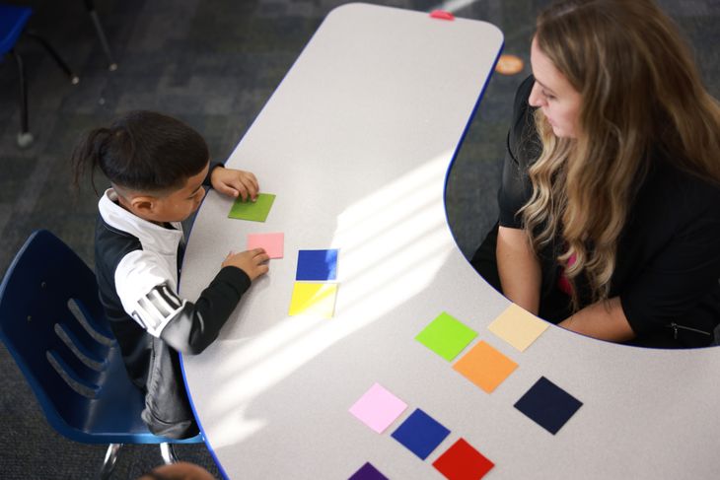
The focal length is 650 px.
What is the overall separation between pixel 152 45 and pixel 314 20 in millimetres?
820

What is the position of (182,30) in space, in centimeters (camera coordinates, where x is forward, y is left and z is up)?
(331, 91, 108)

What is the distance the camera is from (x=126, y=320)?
1.44 m

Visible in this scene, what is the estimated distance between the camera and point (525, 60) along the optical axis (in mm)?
2979

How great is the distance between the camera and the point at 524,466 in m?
1.09

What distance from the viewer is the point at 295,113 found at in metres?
1.73

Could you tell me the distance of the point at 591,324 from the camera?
1.43 meters

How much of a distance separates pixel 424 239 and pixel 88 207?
5.51 ft

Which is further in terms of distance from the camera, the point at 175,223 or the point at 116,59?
the point at 116,59

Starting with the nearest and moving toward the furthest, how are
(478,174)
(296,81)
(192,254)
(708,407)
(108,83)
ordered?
(708,407), (192,254), (296,81), (478,174), (108,83)

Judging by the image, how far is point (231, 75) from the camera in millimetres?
3057

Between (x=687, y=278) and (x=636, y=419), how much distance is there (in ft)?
1.10

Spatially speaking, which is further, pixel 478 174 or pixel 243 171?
pixel 478 174

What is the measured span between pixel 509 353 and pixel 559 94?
0.49 m

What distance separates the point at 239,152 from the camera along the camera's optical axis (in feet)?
5.42

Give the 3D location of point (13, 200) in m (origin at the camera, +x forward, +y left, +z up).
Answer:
(2.63, 1.41, 0.16)

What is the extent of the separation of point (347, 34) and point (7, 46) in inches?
58.6

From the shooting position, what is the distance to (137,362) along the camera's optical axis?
1.47m

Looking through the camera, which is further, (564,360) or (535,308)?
(535,308)

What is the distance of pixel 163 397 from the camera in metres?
1.37

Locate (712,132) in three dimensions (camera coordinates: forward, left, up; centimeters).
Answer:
(119, -65, 20)

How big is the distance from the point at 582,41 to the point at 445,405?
2.24ft

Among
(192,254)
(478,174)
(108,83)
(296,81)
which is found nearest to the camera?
(192,254)
